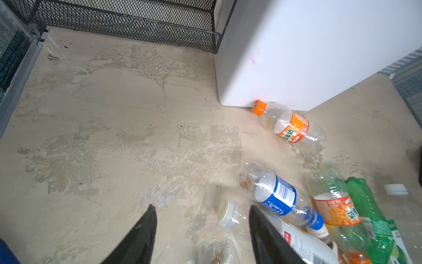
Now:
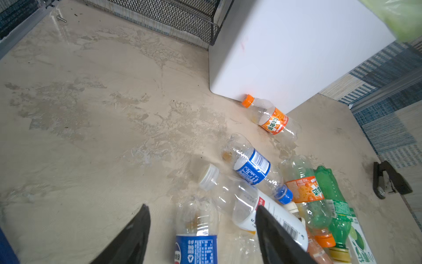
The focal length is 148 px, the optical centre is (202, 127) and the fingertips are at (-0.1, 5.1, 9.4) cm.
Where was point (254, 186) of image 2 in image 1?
[278, 220]
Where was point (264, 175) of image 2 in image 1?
[291, 208]
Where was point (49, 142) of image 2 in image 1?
[68, 204]
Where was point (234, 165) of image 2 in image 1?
[255, 195]
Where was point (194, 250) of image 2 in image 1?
out of view
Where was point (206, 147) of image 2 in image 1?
[221, 173]
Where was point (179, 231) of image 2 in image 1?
out of view
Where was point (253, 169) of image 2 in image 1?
[277, 203]
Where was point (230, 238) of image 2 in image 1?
out of view
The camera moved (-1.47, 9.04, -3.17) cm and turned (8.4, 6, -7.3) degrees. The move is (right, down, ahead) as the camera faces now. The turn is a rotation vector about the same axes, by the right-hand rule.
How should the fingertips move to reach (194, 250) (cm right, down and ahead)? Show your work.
Same point in image 1: out of view, so can't triangulate
Depth ≈ 17.6 cm
Right of the camera ≈ -1.0 cm
Down from the camera ≈ 13.8 cm
Offset = (right, down, depth) - fingertips = (-1.0, 13.8, 17.6) - (-0.1, 5.1, 9.4) = (-0.9, 8.7, 8.2) cm
Between the fingers? no
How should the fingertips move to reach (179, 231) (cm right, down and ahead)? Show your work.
Same point in image 1: out of view, so can't triangulate
Depth ≈ 22.7 cm
Right of the camera ≈ -3.5 cm
Down from the camera ≈ 15.0 cm
Offset = (right, down, depth) - fingertips = (-3.5, 15.0, 22.7) - (-0.1, 5.1, 9.4) = (-3.4, 9.9, 13.3) cm
Between the fingers? no
